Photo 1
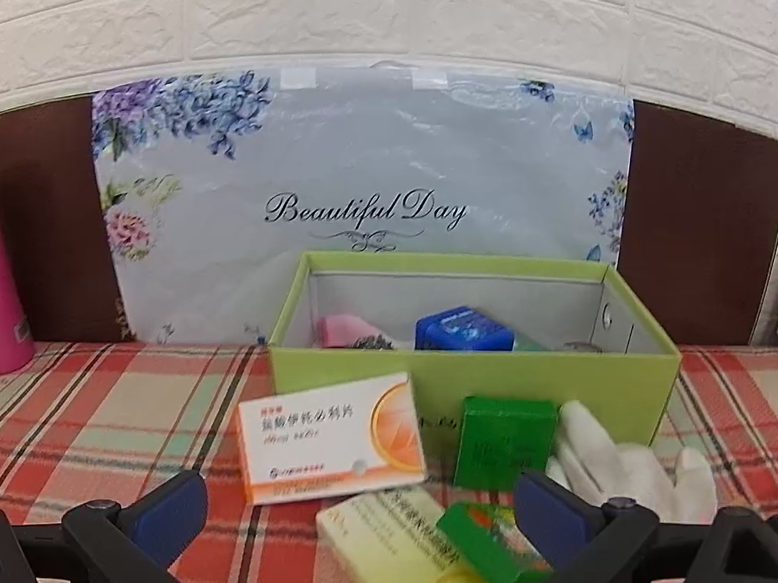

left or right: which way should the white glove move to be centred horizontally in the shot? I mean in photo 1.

Left.

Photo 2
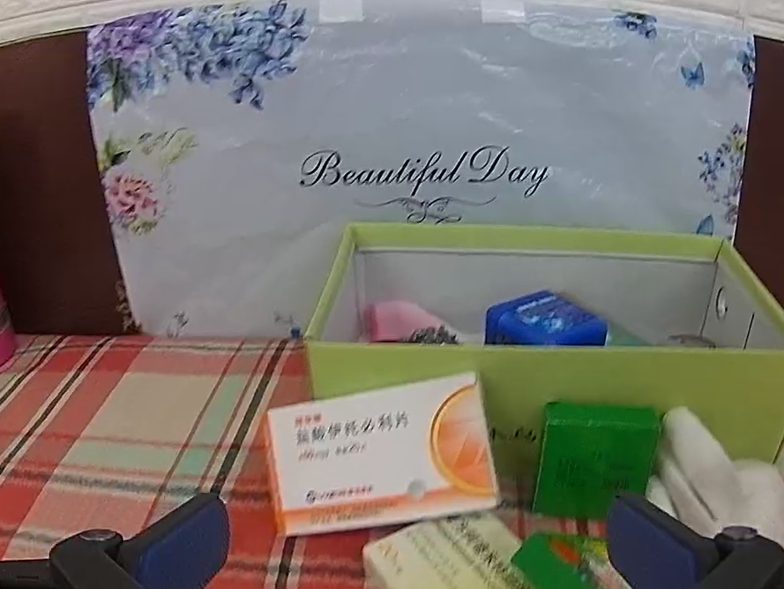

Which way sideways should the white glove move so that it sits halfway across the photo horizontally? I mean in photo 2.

Left.

